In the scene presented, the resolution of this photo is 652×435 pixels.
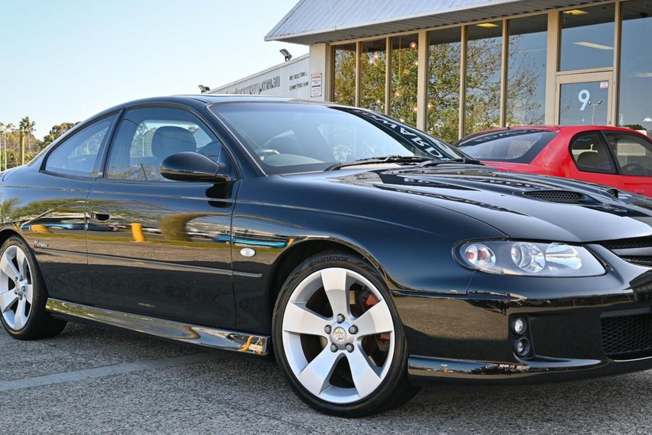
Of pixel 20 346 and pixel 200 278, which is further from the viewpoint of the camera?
pixel 20 346

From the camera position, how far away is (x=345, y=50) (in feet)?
64.2

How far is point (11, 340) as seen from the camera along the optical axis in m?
5.56

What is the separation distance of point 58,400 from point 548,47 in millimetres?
13171

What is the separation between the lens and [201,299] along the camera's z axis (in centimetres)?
424

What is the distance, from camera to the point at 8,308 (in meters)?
5.70

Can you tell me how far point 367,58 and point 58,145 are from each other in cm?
1403

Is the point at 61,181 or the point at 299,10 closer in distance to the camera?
the point at 61,181

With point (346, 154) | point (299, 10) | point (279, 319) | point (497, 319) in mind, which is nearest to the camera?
point (497, 319)

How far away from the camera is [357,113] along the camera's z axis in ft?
16.8

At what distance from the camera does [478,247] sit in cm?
336

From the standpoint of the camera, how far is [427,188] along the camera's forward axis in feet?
12.6

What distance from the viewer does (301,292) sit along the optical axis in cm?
377

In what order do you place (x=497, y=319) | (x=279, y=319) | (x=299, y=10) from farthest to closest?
(x=299, y=10) > (x=279, y=319) > (x=497, y=319)

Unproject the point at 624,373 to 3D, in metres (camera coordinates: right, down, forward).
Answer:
(1.15, 0.60, 3.39)

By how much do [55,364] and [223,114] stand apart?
1.63 meters

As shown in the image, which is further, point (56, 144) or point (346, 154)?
point (56, 144)

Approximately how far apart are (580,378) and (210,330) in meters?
1.73

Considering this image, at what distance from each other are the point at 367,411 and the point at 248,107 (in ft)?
6.14

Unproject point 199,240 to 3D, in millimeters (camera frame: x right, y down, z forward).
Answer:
(-597, 110, 4235)

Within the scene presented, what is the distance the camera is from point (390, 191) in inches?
148

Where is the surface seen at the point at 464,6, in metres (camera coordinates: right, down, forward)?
(2.33, -3.56, 15.10)

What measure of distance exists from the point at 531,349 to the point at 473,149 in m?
5.91
